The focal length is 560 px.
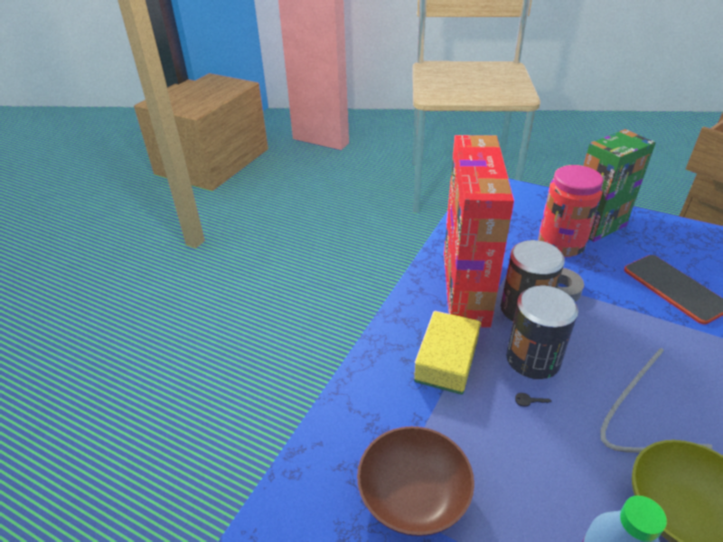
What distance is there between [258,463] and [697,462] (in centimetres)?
102.4

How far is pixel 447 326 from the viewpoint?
30.39 inches

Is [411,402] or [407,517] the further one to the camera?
[411,402]

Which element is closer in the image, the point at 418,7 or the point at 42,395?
the point at 42,395

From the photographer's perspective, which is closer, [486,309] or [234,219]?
[486,309]

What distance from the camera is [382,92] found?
293.0 cm

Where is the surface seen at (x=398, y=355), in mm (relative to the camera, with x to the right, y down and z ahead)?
(52, 120, 787)

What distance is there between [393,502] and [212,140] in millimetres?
1954

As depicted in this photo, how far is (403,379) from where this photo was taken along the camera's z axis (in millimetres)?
754

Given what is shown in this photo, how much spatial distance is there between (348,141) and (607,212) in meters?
1.87

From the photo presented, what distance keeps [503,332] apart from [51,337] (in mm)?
1495

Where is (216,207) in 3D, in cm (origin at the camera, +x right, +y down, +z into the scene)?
(-59.6, -26.2, 228.1)

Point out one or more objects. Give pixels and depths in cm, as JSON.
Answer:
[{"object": "sponge", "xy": [446, 352], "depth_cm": 73.5}, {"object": "box", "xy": [476, 227], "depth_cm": 71.0}]

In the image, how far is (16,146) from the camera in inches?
107.53

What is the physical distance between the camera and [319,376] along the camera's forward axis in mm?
1594

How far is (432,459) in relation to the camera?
65.0 centimetres

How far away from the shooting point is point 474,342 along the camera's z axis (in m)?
0.75

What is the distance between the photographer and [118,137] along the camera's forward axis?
9.138ft
